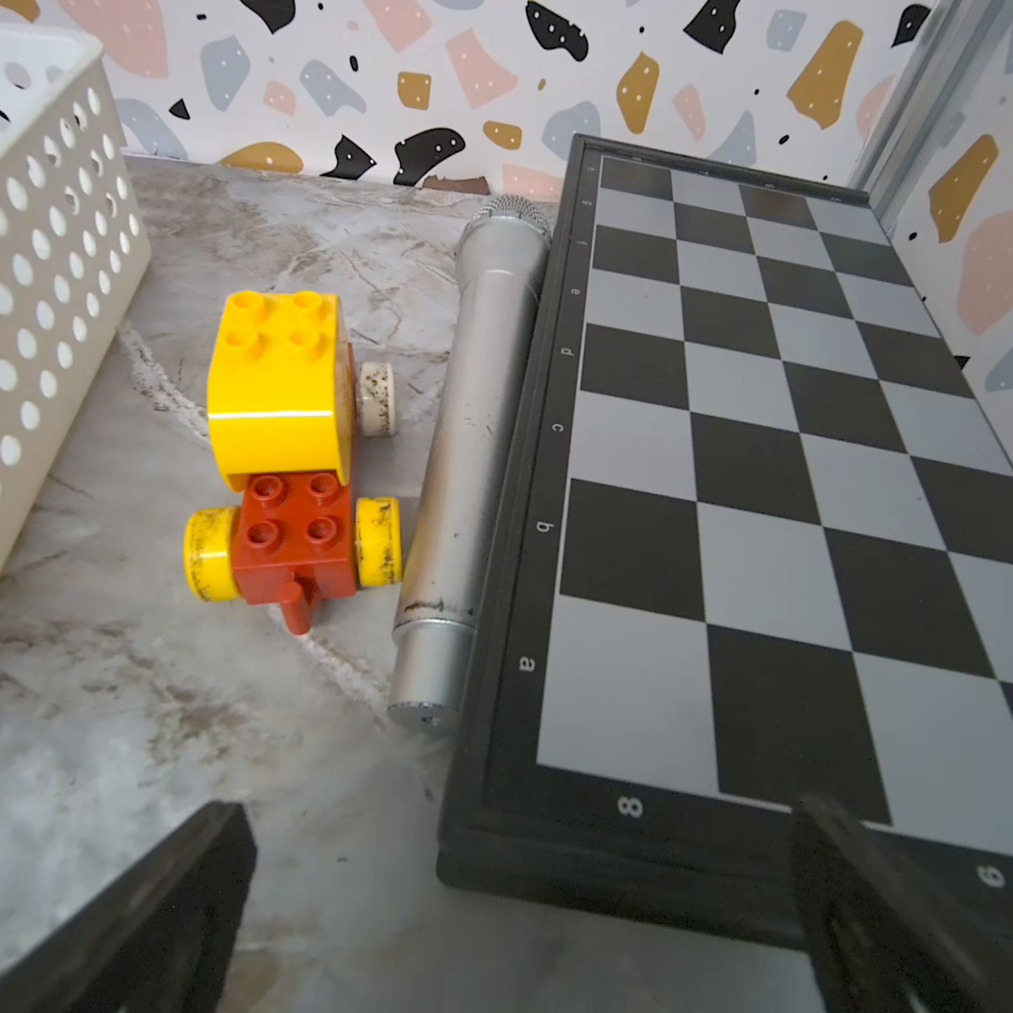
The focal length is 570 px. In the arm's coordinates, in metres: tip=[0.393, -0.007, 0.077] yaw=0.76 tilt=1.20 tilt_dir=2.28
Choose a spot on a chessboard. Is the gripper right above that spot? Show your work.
Chessboard: at (521, 824)
Going straight down, the gripper lands at: (509, 862)
Offset right in the image ≈ 0.002 m
Offset up in the image ≈ 0.006 m
Image right, in the arm's axes = (cos(yaw), sin(yaw)) = (cos(0.76), sin(0.76)) = (0.725, 0.689)
Image up, in the arm's axes = (-sin(yaw), cos(yaw)) = (-0.689, 0.725)
Move = offset right × image right + offset up × image up = 0.002 × (0.725, 0.689) + 0.006 × (-0.689, 0.725) = (-0.003, 0.006) m
Target = tip + move = (0.393, -0.007) + (-0.003, 0.006) = (0.390, -0.001) m
Length of the move = √((-0.003)² + 0.006²) = 0.007 m
Lined up (within 0.02 m)? 0.007 < 0.02, so yes
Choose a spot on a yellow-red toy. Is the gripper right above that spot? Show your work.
Yellow-red toy: at (284, 456)
Going straight down, the gripper lands at: (509, 862)
Offset right in the image ≈ -0.065 m
Offset up in the image ≈ 0.085 m
Image right, in the arm's axes = (cos(yaw), sin(yaw)) = (cos(0.76), sin(0.76)) = (0.725, 0.689)
Image up, in the arm's axes = (-sin(yaw), cos(yaw)) = (-0.689, 0.725)
Move = offset right × image right + offset up × image up = -0.065 × (0.725, 0.689) + 0.085 × (-0.689, 0.725) = (-0.106, 0.017) m
Target = tip + move = (0.393, -0.007) + (-0.106, 0.017) = (0.287, 0.010) m
Length of the move = √((-0.106)² + 0.017²) = 0.107 m
Lined up (within 0.02 m)? 0.107 ≥ 0.02, so no
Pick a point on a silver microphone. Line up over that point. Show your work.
Silver microphone: at (468, 456)
Going straight down, the gripper lands at: (509, 862)
Offset right in the image ≈ -0.016 m
Offset up in the image ≈ 0.111 m
Image right, in the arm's axes = (cos(yaw), sin(yaw)) = (cos(0.76), sin(0.76)) = (0.725, 0.689)
Image up, in the arm's axes = (-sin(yaw), cos(yaw)) = (-0.689, 0.725)
Move = offset right × image right + offset up × image up = -0.016 × (0.725, 0.689) + 0.111 × (-0.689, 0.725) = (-0.088, 0.069) m
Target = tip + move = (0.393, -0.007) + (-0.088, 0.069) = (0.305, 0.062) m
Length of the move = √((-0.088)² + 0.069²) = 0.112 m
Already lined up (within 0.02 m)? 0.112 ≥ 0.02, so no
